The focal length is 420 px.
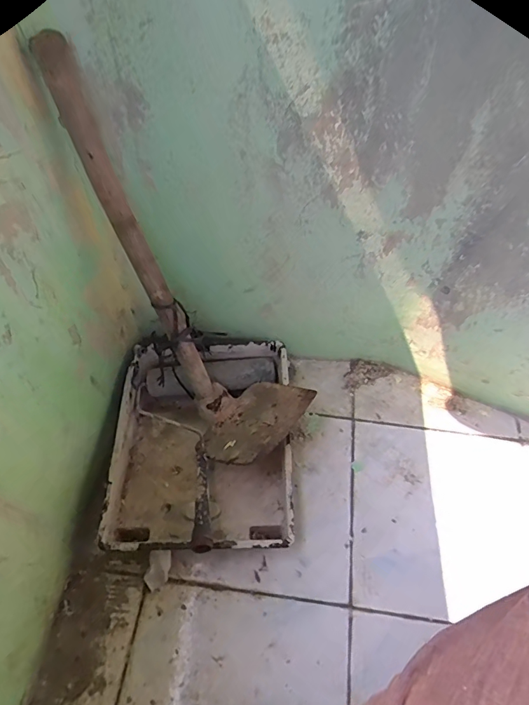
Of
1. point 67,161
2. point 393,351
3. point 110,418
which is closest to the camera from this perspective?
point 67,161

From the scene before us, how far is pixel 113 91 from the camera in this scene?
0.488 meters

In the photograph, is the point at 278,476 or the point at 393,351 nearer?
the point at 278,476

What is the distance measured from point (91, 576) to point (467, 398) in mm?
705

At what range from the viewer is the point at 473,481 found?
737 millimetres

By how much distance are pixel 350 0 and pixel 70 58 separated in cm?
28.2

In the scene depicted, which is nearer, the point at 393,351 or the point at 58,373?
the point at 58,373

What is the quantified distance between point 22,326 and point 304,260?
1.295ft

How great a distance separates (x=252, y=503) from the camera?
2.132ft

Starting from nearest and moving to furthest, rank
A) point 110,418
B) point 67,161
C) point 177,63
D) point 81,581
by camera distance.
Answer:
point 177,63, point 67,161, point 81,581, point 110,418

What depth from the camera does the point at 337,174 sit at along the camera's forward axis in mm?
535

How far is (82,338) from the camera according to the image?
61.6cm

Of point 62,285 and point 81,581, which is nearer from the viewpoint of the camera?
point 62,285

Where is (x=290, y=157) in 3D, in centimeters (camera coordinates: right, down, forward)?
(3.2, -24.1, 52.3)

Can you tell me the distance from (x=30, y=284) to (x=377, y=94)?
442 millimetres

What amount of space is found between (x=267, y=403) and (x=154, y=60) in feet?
1.595

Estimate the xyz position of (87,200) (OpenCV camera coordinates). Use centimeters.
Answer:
(-24.8, -21.4, 59.6)

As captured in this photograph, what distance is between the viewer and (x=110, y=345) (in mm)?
715

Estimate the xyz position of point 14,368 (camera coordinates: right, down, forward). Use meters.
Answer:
(-0.280, 0.018, 0.477)

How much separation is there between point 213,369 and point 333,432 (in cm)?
24.2

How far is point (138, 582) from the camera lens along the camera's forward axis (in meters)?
0.621

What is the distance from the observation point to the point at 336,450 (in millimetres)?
743

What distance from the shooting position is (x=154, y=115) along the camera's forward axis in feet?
1.654
